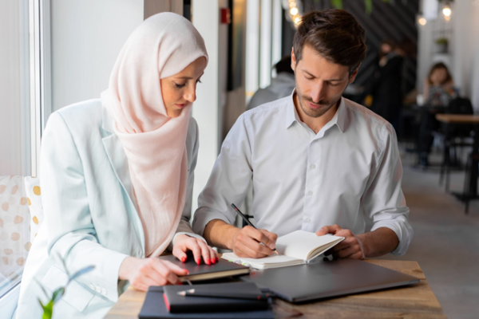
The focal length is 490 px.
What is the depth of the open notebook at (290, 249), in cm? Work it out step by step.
Opposite edges: (222, 257), (344, 238)
Physical size parallel to the image plane ≈ 33.0 cm
Size in pixels = √((344 - 222)² + (257 - 238)²) = 123 px
Depth = focal length · physical size / size in pixels = 490 · 33.0 / 123 = 131.5 cm
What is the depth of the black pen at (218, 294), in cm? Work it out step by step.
Opposite edges: (178, 292), (270, 296)
Physical size parallel to the image plane ≈ 18.2 cm
Size in pixels = √((270 - 178)² + (296 - 292)²) = 92 px
Depth = focal length · physical size / size in pixels = 490 · 18.2 / 92 = 96.9 cm
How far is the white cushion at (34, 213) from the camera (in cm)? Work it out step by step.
Opposite edges: (26, 176), (32, 242)
Physical size parallel to the image plane ≈ 22.3 cm
Size in pixels = √((32 - 26)² + (242 - 176)²) = 66 px
Depth = focal length · physical size / size in pixels = 490 · 22.3 / 66 = 165.6 cm
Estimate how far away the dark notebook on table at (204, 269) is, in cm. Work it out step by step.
Opposite edges: (162, 259), (240, 264)
Physical size parallel to the image plane ≈ 18.5 cm
Size in pixels = √((240 - 162)² + (264 - 259)²) = 78 px
Depth = focal length · physical size / size in pixels = 490 · 18.5 / 78 = 116.2 cm
